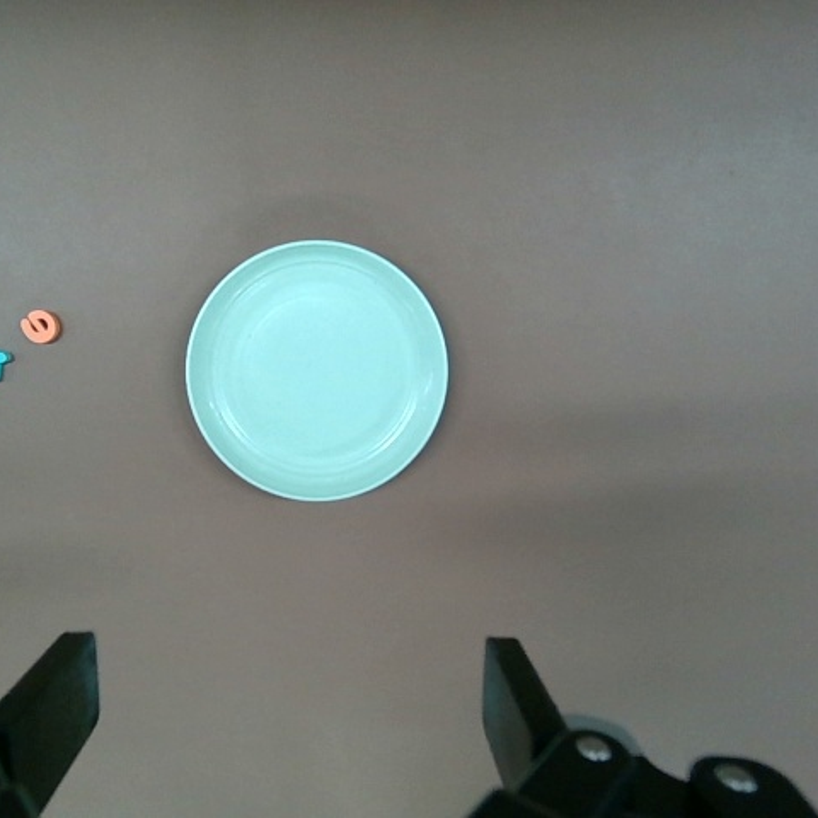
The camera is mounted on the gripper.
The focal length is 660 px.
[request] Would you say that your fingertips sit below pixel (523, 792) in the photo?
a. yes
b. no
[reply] b. no
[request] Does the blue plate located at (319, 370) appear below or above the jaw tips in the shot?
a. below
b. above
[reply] b. above
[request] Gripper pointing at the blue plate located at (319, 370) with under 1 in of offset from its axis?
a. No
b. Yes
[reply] a. No
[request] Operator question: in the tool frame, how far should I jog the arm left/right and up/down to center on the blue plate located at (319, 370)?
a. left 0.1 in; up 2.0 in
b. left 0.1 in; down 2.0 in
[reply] a. left 0.1 in; up 2.0 in
